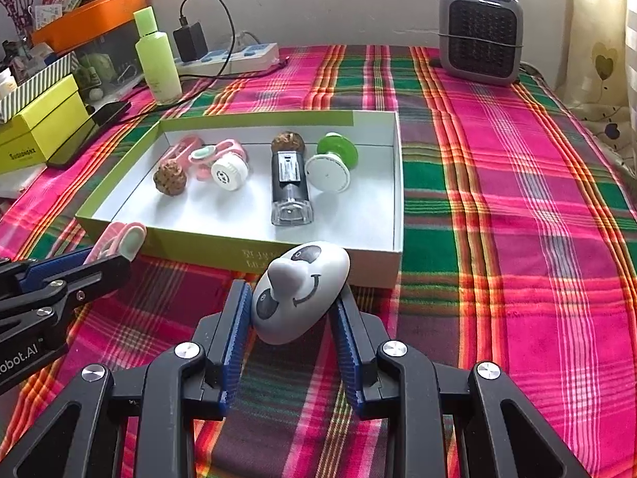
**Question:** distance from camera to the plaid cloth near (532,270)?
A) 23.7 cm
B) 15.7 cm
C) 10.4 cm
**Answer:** B)

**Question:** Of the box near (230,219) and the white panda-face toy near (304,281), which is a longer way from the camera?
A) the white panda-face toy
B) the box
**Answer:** B)

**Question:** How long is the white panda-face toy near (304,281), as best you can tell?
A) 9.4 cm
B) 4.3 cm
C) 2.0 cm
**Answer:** B)

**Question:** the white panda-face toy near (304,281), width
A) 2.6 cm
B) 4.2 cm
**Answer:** A)

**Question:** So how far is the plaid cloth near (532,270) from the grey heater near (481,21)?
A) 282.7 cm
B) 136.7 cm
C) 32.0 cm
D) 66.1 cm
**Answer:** C)

